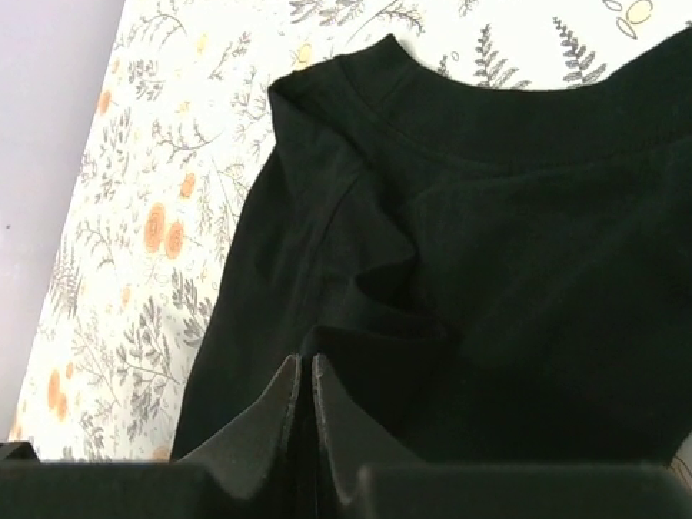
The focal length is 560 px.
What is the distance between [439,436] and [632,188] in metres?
0.099

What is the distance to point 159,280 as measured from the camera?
40.1cm

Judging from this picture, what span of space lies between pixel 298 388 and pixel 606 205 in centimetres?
10.6

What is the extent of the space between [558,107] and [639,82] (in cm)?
2.5

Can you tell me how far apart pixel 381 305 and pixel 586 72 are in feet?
0.337

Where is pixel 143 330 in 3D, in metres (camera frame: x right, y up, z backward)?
(-0.151, -0.053, -0.408)

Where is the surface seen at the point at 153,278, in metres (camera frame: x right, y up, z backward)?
(-0.143, -0.014, -0.408)

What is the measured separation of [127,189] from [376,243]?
1.069ft

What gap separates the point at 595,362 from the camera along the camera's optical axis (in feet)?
0.525

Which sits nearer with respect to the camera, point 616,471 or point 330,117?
point 616,471

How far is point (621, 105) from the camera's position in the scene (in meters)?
0.171

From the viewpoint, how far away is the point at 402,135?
0.770ft

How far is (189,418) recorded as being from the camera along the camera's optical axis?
0.303 meters

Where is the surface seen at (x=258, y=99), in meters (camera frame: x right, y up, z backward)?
(-0.052, 0.094, -0.335)

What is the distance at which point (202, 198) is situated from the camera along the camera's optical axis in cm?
37.0

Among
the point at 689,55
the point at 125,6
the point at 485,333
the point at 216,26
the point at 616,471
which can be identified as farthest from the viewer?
the point at 125,6

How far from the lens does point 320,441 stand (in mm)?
89

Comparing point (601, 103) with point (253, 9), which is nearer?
point (601, 103)

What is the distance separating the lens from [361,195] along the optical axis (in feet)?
0.774

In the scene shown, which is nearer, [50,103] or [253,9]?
[253,9]

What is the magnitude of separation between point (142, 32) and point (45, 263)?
31.3 centimetres

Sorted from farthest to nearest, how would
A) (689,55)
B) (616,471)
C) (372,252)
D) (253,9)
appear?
(253,9) → (372,252) → (689,55) → (616,471)

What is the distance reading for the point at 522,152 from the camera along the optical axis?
191 mm
